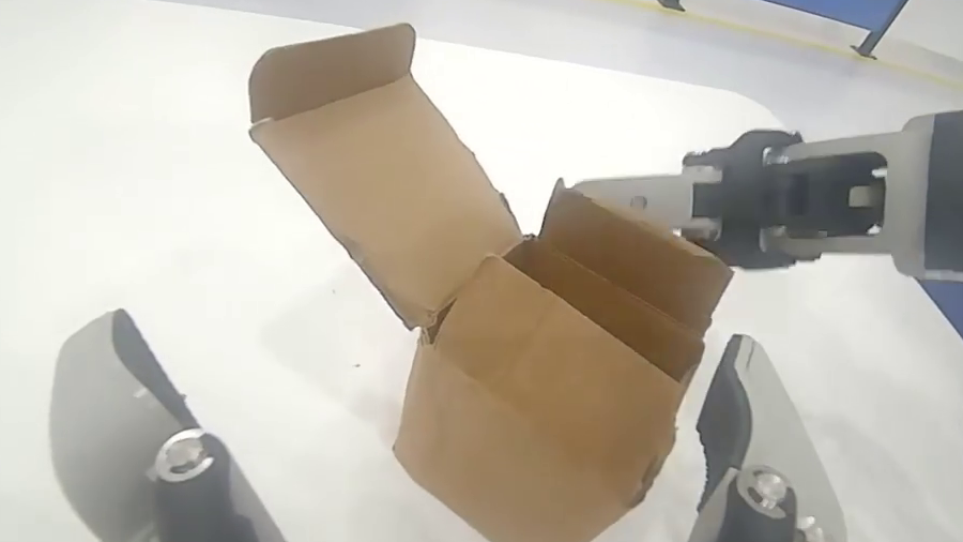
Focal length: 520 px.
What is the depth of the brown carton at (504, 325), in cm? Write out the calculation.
Real size ≈ 15.4 cm
Edge pixels: (251, 133), (669, 450)
Size in pixels = √((669 − 251)² + (450 − 133)²) = 525 px
Depth = focal length × real size ÷ size in pixels = 520 × 15.4 ÷ 525 = 15.3 cm
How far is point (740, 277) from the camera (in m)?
0.357
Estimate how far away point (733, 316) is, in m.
0.329
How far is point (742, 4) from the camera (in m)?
2.934
